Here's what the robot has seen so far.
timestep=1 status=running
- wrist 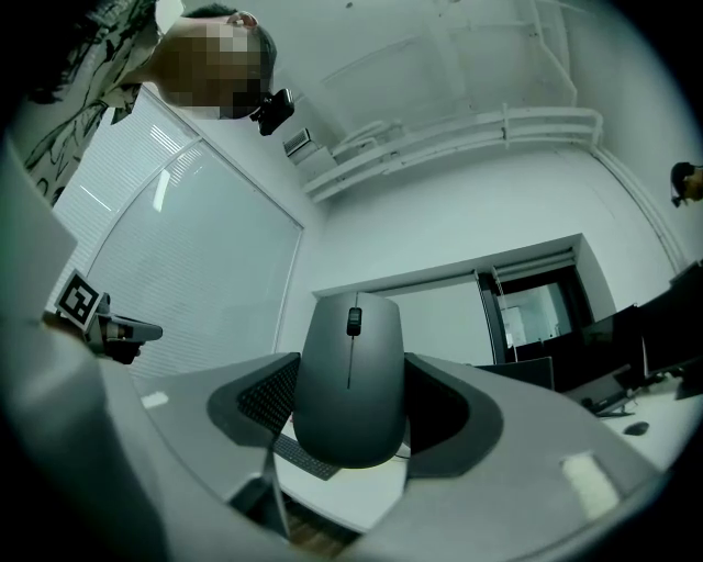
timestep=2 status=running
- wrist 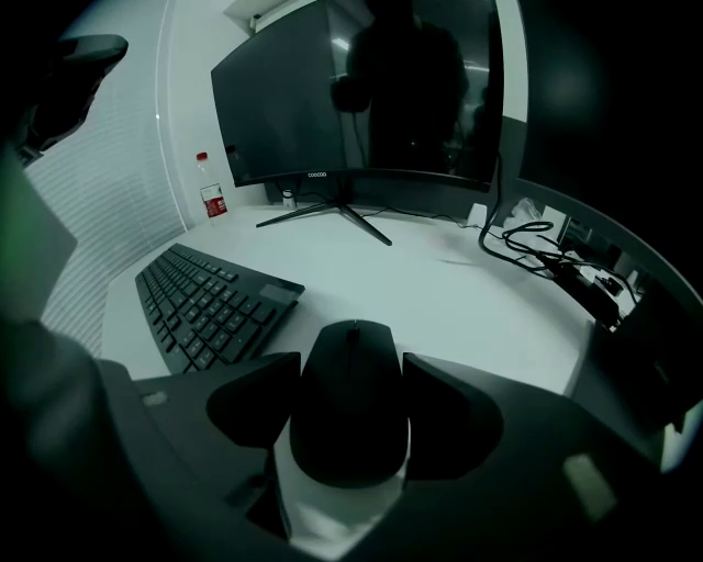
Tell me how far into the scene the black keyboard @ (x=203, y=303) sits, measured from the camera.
14.1 cm
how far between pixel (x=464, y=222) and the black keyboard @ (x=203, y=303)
49.7 cm
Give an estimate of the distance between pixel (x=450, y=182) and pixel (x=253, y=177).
45.7 cm
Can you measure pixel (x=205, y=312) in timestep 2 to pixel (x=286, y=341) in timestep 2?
9.2 cm
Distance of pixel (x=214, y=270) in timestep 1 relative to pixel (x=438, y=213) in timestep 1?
160.3 cm
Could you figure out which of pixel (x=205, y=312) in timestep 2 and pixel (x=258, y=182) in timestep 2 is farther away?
pixel (x=258, y=182) in timestep 2
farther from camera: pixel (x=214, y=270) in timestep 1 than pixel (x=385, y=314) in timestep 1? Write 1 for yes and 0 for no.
1
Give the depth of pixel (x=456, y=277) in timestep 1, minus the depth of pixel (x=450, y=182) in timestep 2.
82.9 cm
